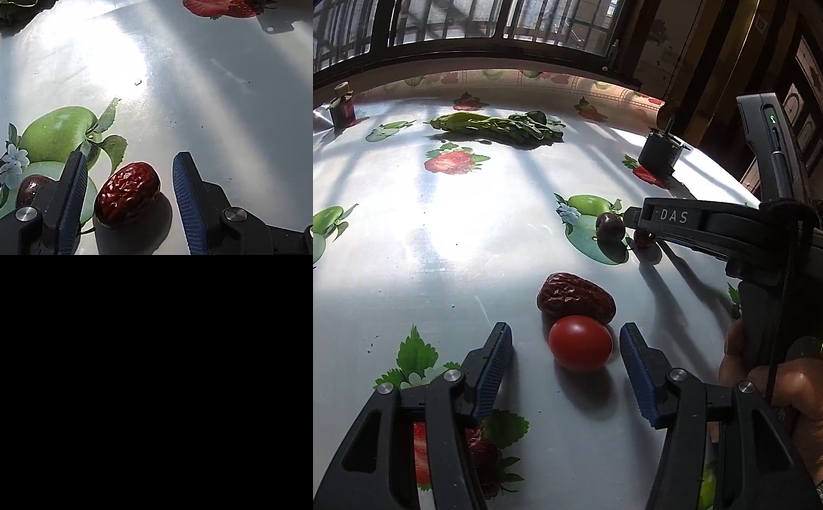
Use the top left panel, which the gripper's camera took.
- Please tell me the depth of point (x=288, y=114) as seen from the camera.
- 135 millimetres.
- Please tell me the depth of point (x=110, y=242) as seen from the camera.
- 122 millimetres.
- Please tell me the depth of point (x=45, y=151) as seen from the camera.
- 153 millimetres.
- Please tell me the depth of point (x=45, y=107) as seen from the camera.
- 168 millimetres.
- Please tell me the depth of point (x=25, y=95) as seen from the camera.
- 177 millimetres.
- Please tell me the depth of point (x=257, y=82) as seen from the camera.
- 149 millimetres.
